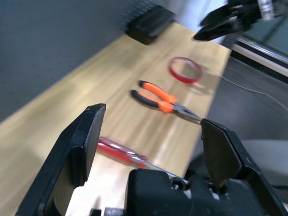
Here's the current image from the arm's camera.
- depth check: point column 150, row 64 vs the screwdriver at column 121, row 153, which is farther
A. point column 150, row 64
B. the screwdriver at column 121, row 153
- A
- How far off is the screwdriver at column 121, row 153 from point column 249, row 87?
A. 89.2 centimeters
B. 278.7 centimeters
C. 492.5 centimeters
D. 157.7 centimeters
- D
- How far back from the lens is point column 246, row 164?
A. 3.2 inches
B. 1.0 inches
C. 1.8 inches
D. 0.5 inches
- A
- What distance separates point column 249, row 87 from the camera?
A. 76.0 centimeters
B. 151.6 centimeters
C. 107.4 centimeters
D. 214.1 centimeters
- B
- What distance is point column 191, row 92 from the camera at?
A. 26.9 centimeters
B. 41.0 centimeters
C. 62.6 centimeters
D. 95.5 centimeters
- B
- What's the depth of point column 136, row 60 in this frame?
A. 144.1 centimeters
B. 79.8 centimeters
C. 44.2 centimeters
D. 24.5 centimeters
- C
